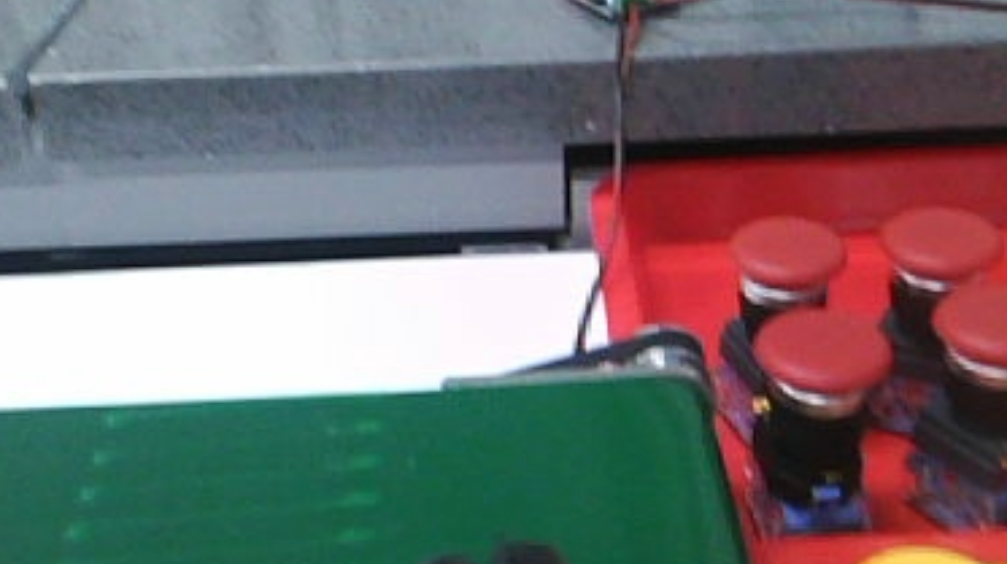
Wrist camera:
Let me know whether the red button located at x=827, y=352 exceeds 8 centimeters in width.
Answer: Nope.
